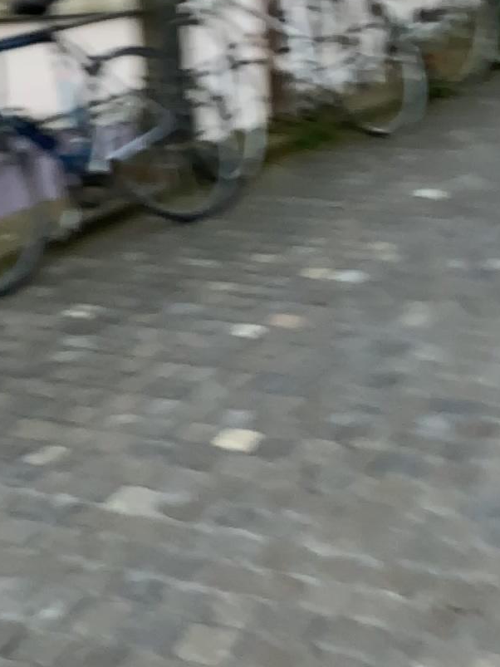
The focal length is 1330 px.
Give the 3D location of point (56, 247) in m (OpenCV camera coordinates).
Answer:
(-0.68, -0.30, 4.62)

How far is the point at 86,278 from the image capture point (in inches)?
168

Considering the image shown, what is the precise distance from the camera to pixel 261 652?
2.19 meters

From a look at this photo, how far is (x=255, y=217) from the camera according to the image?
16.0 feet

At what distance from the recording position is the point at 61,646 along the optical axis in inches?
88.1

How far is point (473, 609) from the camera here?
228cm

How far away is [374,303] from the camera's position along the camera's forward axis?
383 centimetres

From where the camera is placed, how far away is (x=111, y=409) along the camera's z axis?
126 inches

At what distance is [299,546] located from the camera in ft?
8.27

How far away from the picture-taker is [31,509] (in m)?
2.73
